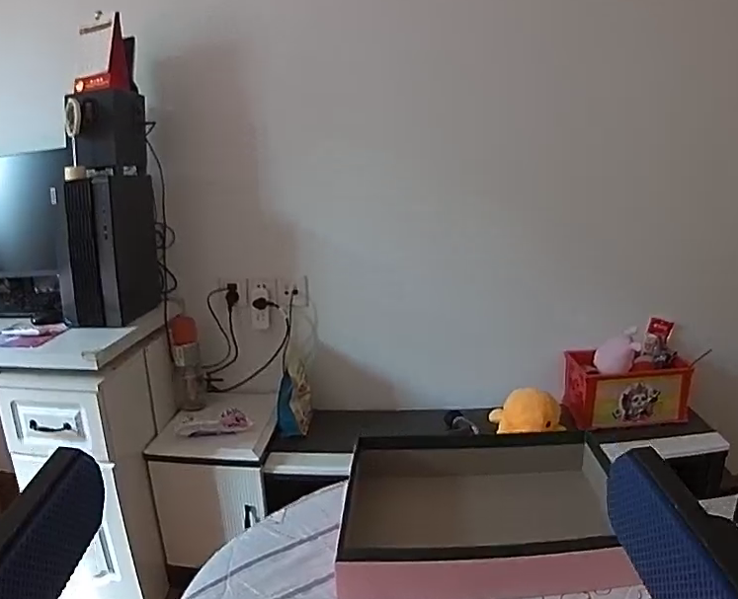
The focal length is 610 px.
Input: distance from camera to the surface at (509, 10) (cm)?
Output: 154.0 cm
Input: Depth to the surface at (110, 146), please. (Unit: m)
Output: 1.370 m
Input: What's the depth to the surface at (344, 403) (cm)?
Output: 175.3 cm
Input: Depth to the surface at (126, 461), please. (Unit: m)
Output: 1.306 m
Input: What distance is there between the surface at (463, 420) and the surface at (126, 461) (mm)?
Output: 849 mm
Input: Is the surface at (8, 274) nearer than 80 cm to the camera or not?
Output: no
